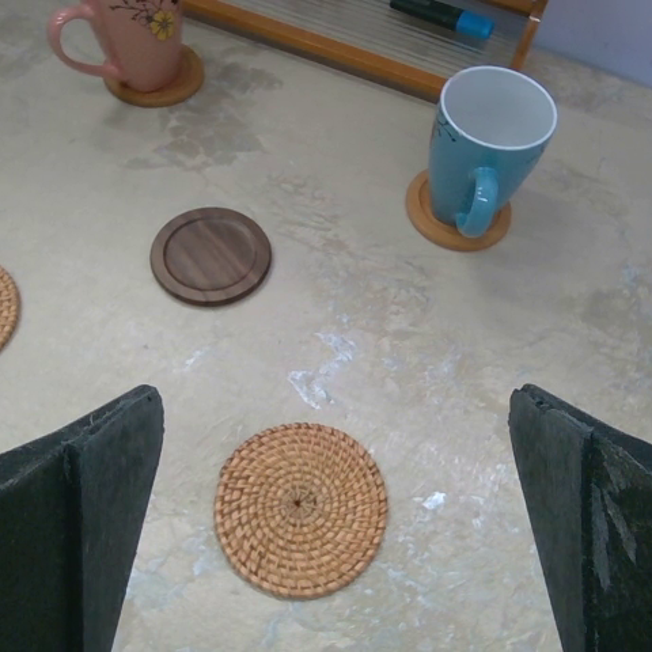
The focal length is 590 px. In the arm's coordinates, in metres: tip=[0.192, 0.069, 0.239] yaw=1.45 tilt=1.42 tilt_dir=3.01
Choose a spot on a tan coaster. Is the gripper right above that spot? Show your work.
Tan coaster: at (300, 496)
Where the gripper would land: (312, 555)
Offset right in the image: about -0.008 m
Offset up in the image: about 0.035 m
Image right, in the arm's axes = (cos(yaw), sin(yaw)) = (cos(1.45), sin(1.45)) = (0.121, 0.993)
Image up, in the arm's axes = (-sin(yaw), cos(yaw)) = (-0.993, 0.121)
Move = offset right * image right + offset up * image up = -0.008 * (0.121, 0.993) + 0.035 * (-0.993, 0.121) = (-0.036, -0.004) m
New position = tip + move = (0.192, 0.069) + (-0.036, -0.004) = (0.156, 0.065) m
Length of the move = sqrt((-0.036)^2 + (-0.004)^2) = 0.036 m
Lined up (within 0.02 m)? 0.036 >= 0.02, so no
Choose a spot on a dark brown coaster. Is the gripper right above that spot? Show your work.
Dark brown coaster: at (209, 247)
Where the gripper would land: (312, 555)
Offset right in the image: about -0.084 m
Offset up in the image: about 0.220 m
Image right, in the arm's axes = (cos(yaw), sin(yaw)) = (cos(1.45), sin(1.45)) = (0.121, 0.993)
Image up, in the arm's axes = (-sin(yaw), cos(yaw)) = (-0.993, 0.121)
Move = offset right * image right + offset up * image up = -0.084 * (0.121, 0.993) + 0.220 * (-0.993, 0.121) = (-0.229, -0.057) m
New position = tip + move = (0.192, 0.069) + (-0.229, -0.057) = (-0.037, 0.012) m
Length of the move = sqrt((-0.229)^2 + (-0.057)^2) = 0.236 m
Lined up (within 0.02 m)? 0.236 >= 0.02, so no
